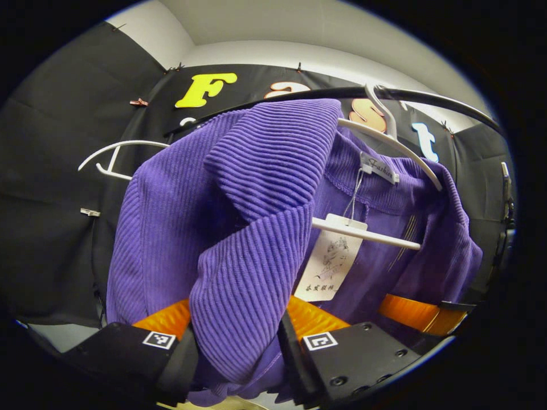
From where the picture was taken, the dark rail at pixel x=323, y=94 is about 7 in away.
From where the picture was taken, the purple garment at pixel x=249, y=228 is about 3 in away.
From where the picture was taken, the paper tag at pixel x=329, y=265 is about 5 in away.
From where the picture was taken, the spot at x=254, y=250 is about 3 in away.
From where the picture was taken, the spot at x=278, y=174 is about 3 in away.
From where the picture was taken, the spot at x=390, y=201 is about 6 in away.
